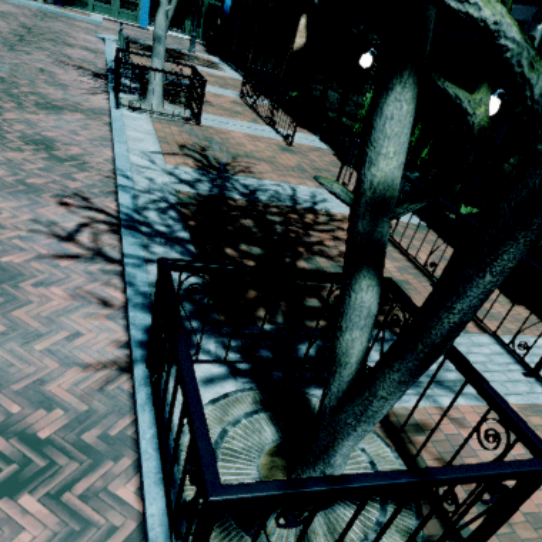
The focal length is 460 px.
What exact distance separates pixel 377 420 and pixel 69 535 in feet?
6.51

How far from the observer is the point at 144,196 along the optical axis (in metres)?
7.15

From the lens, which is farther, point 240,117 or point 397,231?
point 240,117

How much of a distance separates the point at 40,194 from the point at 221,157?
4388 mm

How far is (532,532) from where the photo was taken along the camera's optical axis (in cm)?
328

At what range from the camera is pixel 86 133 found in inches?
381

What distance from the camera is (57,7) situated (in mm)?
28924

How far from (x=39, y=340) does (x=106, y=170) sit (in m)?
4.81

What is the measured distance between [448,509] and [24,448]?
3132 mm

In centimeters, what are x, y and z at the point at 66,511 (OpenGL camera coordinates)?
(-129, -152, -263)

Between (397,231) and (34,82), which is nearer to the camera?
(397,231)

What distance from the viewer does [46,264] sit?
5.06 meters

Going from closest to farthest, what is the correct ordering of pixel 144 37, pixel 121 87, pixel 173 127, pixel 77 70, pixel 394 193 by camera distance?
pixel 394 193, pixel 173 127, pixel 121 87, pixel 77 70, pixel 144 37

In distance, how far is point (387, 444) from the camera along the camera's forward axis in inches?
145

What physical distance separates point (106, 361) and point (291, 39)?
16.3m

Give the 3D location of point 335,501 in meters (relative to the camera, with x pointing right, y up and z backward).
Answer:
(0.46, -1.64, -3.04)

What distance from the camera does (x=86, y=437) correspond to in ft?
10.4

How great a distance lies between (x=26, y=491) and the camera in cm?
268

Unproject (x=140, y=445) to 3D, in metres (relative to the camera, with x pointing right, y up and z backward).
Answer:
(-0.93, -1.25, -3.05)

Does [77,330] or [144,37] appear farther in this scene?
[144,37]

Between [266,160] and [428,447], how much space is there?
826cm

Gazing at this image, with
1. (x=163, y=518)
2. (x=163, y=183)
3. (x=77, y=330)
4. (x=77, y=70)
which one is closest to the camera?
(x=163, y=518)

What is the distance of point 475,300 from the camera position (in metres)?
2.07
